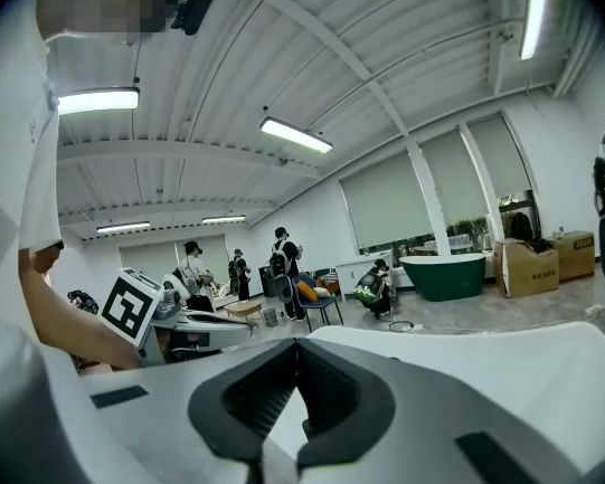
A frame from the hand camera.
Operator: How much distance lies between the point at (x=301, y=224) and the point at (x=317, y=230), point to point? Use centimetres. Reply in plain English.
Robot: The estimated distance from the point at (x=317, y=230) to the point at (x=301, y=224) is 51.0cm.
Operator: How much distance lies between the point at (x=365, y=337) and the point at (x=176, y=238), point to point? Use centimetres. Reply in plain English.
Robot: The estimated distance from the point at (x=176, y=238) to the point at (x=365, y=337) is 467.1cm.
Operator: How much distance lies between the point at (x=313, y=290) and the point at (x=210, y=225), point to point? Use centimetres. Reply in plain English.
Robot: The estimated distance from the point at (x=210, y=225) to the point at (x=313, y=290) is 334.3cm.
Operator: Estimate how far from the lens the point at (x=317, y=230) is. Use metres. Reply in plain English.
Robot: The point at (x=317, y=230) has a depth from the camera of 3.983m.
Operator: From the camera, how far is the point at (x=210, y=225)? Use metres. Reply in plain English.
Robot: Seen from the camera, the point at (x=210, y=225) lies at a depth of 4.089m.
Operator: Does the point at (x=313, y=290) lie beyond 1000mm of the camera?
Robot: Yes
